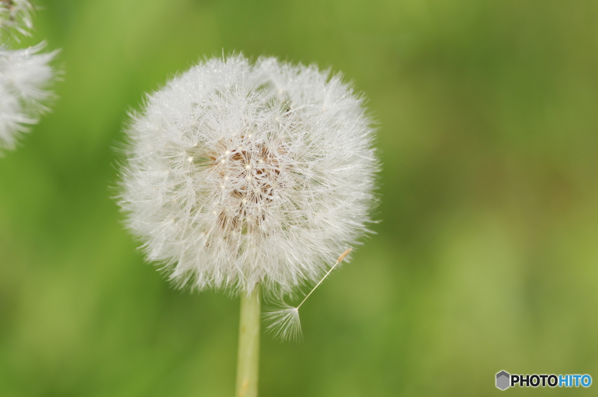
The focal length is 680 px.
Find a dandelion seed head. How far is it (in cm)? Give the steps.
Pixel: (249, 174)
Endpoints: (121, 206), (371, 143)
Apparent span = √((371 − 121)² + (206 − 143)²) = 258 px
True span ≈ 4.0 cm
Distance = focal length × true span / apparent span = 680 × 4.0 / 258 = 10.5 cm
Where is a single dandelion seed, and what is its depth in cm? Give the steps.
Pixel: (290, 314)
Endpoints: (273, 333), (350, 248)
Apparent span = √((350 − 273)² + (333 − 248)²) = 115 px
True span ≈ 1.8 cm
Distance = focal length × true span / apparent span = 680 × 1.8 / 115 = 10.6 cm
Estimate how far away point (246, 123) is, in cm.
10.4
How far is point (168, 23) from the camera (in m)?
0.156
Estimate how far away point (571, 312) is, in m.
0.151
